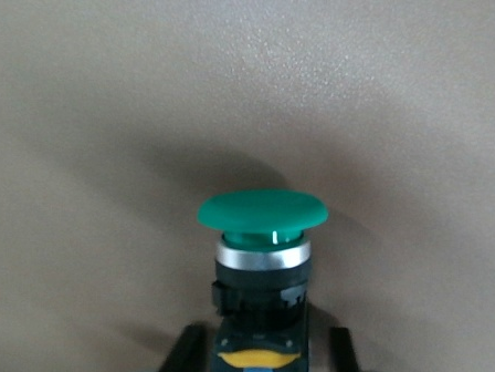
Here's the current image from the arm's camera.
Report fingertip-to-green button at column 262, row 213 range. Answer in a sentence. The green button at column 262, row 213 sits 6.8 centimetres from the gripper's fingertips.
